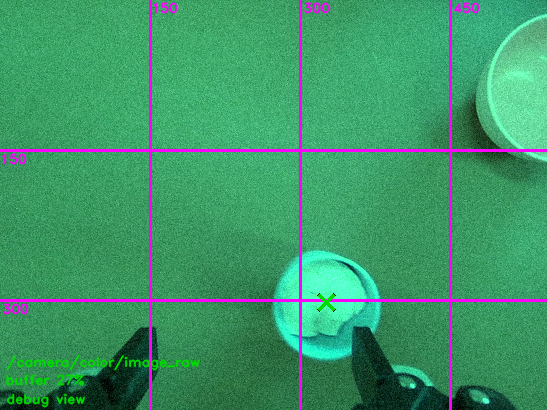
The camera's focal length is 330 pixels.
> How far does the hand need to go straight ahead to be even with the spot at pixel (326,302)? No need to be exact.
Approximately 4 inches.
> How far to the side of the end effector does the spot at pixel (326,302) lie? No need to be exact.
2 inches right, roughly.
